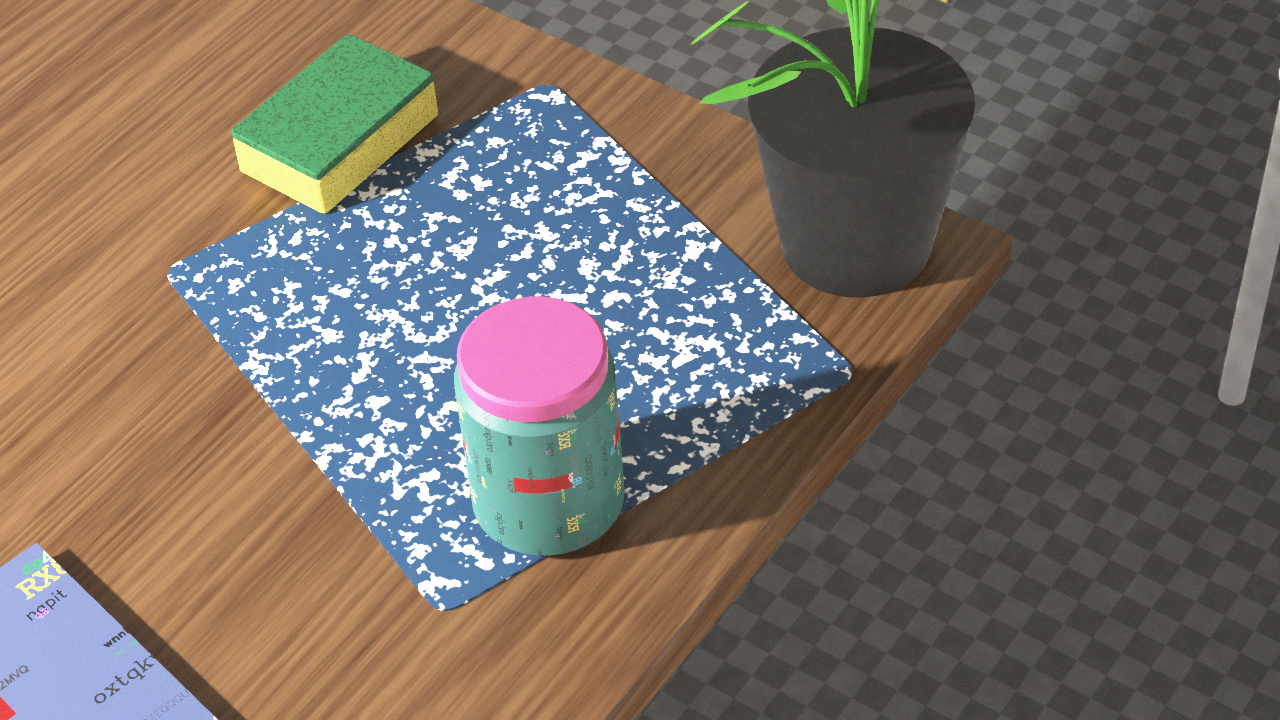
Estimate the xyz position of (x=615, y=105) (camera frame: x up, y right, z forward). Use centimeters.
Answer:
(16.1, -1.5, 148.9)

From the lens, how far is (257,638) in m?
1.22

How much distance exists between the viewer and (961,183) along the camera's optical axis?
2.73 metres

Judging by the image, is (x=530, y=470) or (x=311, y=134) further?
(x=311, y=134)

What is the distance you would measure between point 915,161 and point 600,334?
0.21m

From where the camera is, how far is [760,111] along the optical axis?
51.61 inches

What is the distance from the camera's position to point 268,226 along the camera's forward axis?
56.16 inches

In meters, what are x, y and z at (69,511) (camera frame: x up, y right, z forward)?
(-0.083, -0.311, 1.286)

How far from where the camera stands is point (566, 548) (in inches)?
48.83

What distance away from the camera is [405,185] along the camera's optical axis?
1446 mm

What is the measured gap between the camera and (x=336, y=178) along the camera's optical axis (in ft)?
4.67

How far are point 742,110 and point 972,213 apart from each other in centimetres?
31.8

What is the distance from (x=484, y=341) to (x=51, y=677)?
0.915ft

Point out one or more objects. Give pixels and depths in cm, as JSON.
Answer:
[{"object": "sponge", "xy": [335, 123], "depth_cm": 143.4}]

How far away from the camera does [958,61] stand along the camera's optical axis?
113.10 inches

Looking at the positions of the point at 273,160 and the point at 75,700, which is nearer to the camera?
the point at 75,700

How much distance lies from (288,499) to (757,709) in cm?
105.1

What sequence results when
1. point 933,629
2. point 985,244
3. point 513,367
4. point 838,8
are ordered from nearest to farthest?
1. point 513,367
2. point 838,8
3. point 985,244
4. point 933,629
